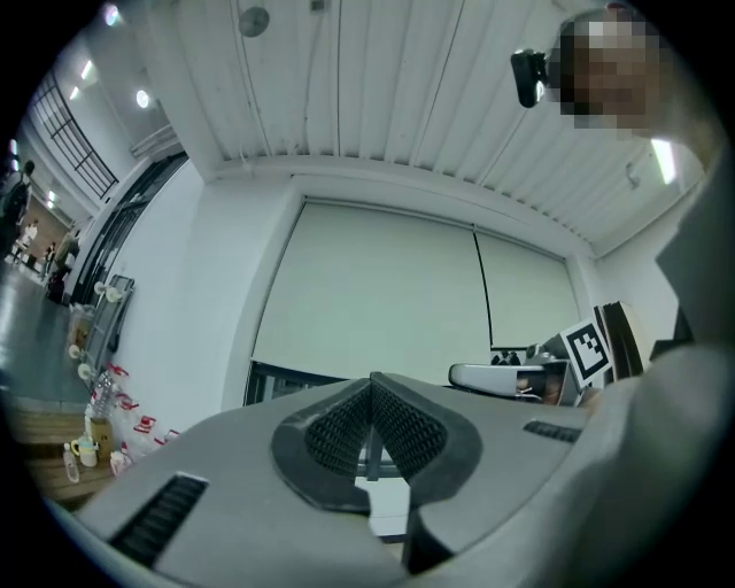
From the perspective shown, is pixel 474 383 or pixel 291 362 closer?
pixel 474 383

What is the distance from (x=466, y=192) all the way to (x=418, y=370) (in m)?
1.473

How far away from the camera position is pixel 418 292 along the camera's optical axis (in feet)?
3.833

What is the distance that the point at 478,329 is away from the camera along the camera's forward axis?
1.101 m

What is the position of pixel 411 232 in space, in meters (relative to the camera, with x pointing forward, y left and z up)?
(1.354, -0.365, 0.501)

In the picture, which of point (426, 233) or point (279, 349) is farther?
point (426, 233)

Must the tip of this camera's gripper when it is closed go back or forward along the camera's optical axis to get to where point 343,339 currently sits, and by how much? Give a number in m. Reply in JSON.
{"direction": "forward", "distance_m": 0.916}

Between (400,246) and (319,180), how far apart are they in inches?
34.63

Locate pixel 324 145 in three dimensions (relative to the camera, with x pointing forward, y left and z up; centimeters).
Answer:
(116.0, 35.7, 123.7)

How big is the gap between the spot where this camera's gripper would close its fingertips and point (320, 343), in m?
0.977

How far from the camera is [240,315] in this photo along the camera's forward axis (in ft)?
2.744

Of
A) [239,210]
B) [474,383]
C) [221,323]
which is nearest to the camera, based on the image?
[474,383]

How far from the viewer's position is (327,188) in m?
1.336

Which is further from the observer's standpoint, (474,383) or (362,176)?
(362,176)

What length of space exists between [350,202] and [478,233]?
1.218 meters

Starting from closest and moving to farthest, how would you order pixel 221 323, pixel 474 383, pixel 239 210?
pixel 474 383
pixel 221 323
pixel 239 210

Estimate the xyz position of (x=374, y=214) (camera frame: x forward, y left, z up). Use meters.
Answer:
(1.398, -0.065, 0.677)

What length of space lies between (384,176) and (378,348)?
1.300 meters

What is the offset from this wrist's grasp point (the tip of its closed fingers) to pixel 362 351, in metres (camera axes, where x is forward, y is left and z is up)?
(0.896, 0.038, -0.300)

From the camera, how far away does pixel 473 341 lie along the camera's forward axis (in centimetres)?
106.5

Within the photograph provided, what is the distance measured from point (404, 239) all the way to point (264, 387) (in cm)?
156.2

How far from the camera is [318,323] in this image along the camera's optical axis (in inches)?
41.32

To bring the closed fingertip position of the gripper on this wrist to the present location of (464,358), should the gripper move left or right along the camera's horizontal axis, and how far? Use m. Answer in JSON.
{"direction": "right", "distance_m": 0.638}

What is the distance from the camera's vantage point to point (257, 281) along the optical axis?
0.966m

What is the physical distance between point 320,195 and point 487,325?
5.646 ft

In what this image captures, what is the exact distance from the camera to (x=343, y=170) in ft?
4.006

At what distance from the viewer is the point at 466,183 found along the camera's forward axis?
1294 mm
